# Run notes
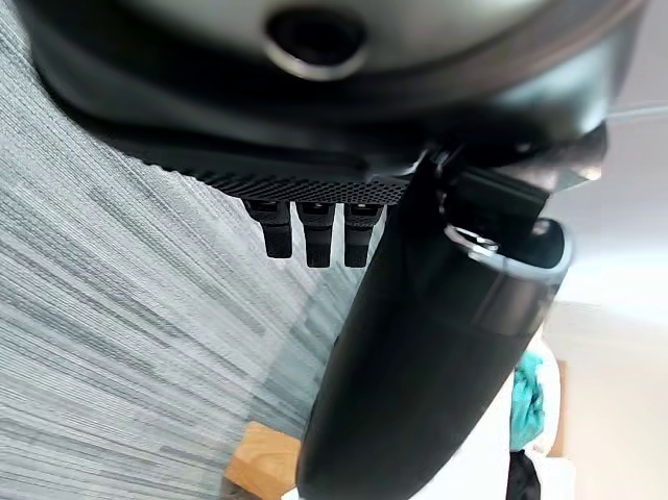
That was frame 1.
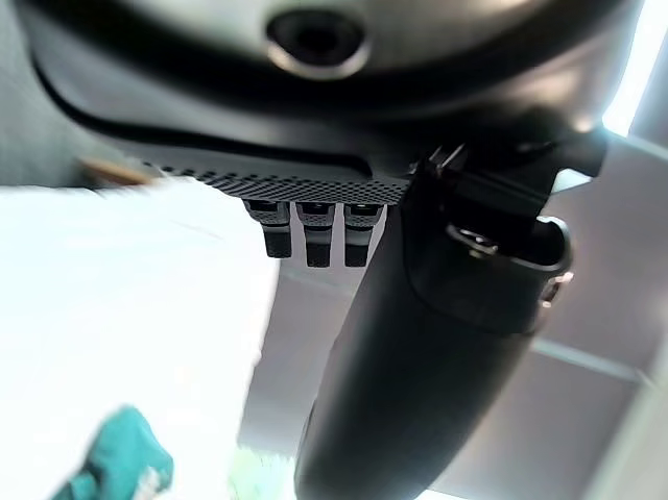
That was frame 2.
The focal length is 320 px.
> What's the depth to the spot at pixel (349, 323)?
Maybe 3.6in.
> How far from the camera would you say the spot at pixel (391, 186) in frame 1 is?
I'd estimate 3.5in.
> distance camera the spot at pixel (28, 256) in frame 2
12.9in, roughly.
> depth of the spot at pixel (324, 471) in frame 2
3.7in, roughly.
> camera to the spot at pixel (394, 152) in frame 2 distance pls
The spot at pixel (394, 152) in frame 2 sits about 2.6in away.
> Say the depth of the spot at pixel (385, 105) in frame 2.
About 2.2in.
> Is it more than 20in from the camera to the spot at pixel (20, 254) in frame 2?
No.
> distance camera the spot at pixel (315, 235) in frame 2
I'd say 6.8in.
